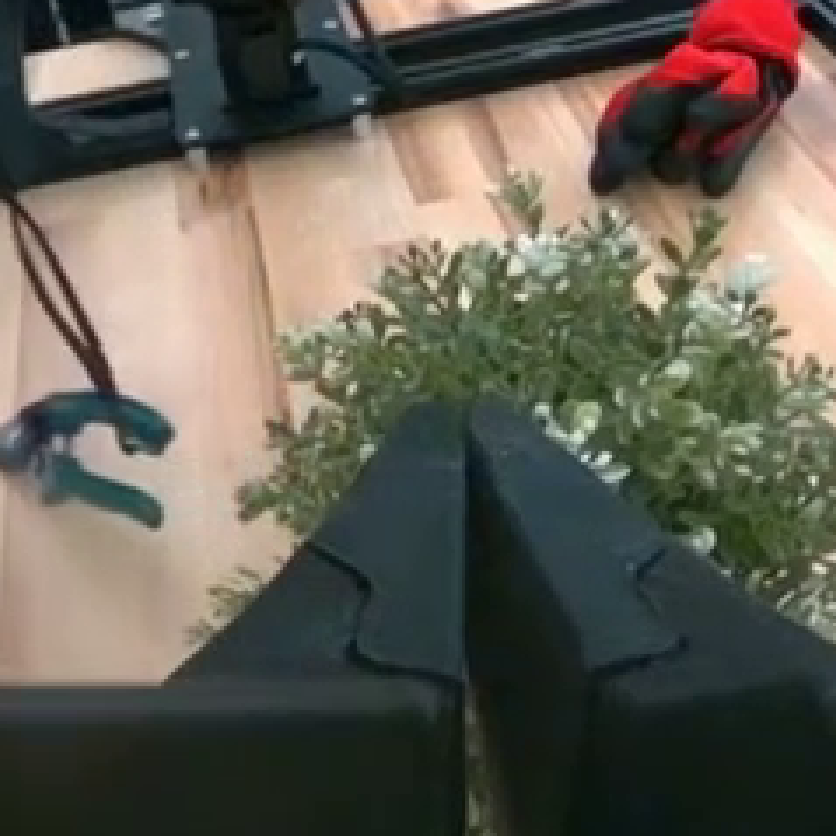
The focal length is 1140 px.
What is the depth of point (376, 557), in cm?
7.1
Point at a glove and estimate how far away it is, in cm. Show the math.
Pixel: (687, 120)
Edges: (654, 69), (760, 136)
Apparent span = √((760 − 654)² + (136 − 69)²) = 125 px
Real span ≈ 7.3 cm
Distance = focal length × real span ÷ apparent span = 1140 × 7.3 ÷ 125 = 66.6 cm
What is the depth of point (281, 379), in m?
0.57
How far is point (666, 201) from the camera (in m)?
0.64
